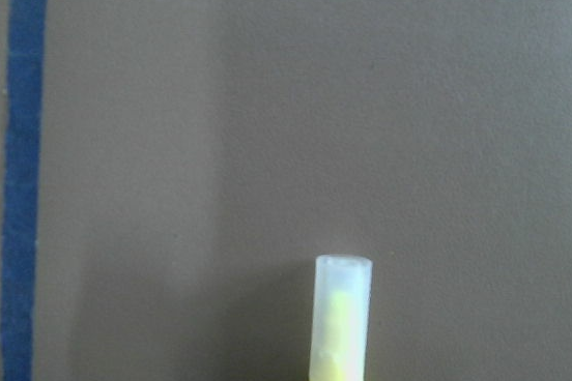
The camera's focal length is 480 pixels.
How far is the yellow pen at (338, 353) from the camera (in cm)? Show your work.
Physical size ≈ 1.6 cm
Endpoints: (309, 351), (365, 355)
Size in pixels = √((365 - 309)² + (355 - 351)²) = 56 px
Distance from the camera = focal length · physical size / size in pixels = 480 · 1.6 / 56 = 13.7 cm
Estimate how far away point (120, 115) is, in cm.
13.6
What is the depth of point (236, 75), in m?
0.135
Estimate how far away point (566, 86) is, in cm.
13.8
